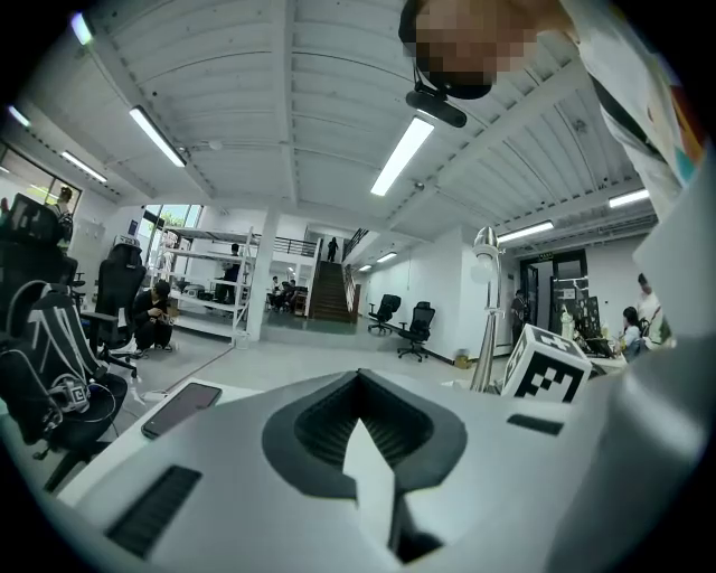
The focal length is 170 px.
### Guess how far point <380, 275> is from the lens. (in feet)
20.7 feet

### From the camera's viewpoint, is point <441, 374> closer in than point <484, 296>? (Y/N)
Y

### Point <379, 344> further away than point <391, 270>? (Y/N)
N

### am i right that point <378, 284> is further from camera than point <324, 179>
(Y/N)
Y

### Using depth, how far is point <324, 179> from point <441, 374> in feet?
12.5 feet

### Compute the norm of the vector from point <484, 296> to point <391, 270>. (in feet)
10.3 feet

